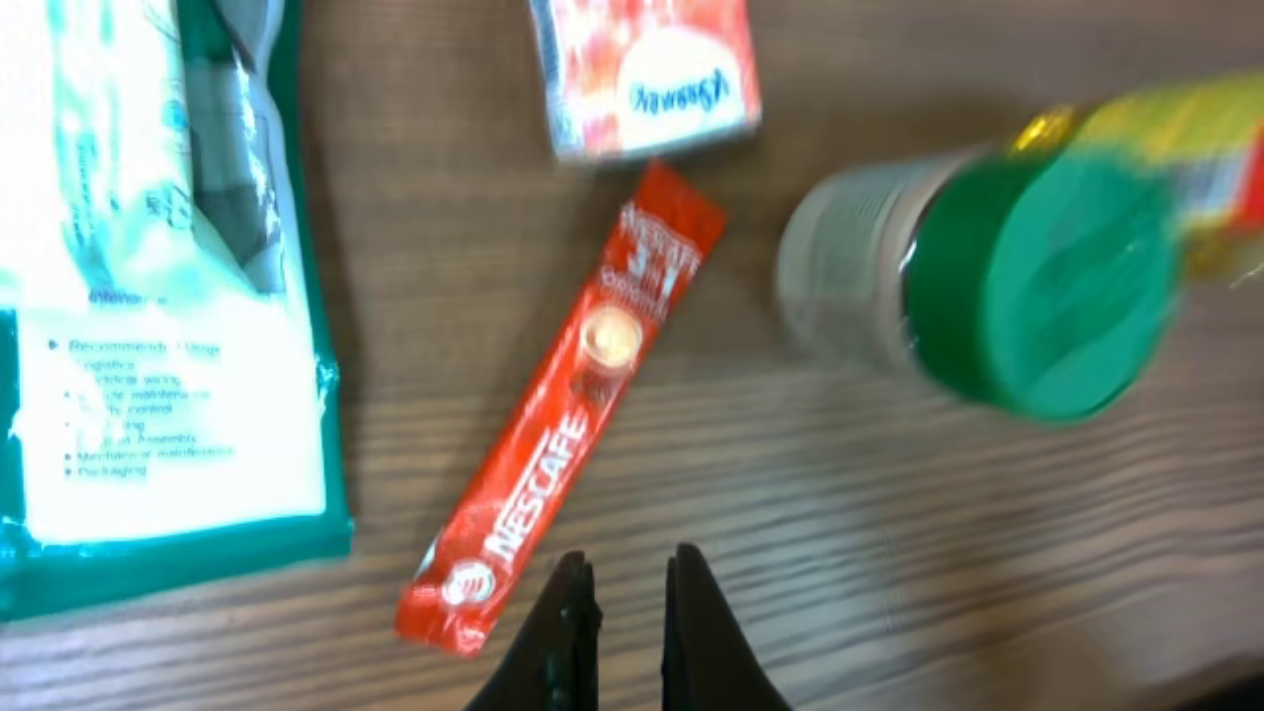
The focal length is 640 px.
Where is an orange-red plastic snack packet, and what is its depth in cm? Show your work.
Position in the image: (668, 230)
Edge pixels: (426, 643), (692, 187)
Size in pixels = √((692 − 426)² + (643 − 187)²) = 528 px
True size ≈ 15.5 cm
Depth = focal length × true size ÷ size in pixels = 640 × 15.5 ÷ 528 = 18.8 cm
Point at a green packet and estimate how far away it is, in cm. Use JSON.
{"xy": [172, 490], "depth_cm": 15.0}
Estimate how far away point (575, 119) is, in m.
0.158
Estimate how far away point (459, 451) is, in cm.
18.7
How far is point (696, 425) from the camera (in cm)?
21.3
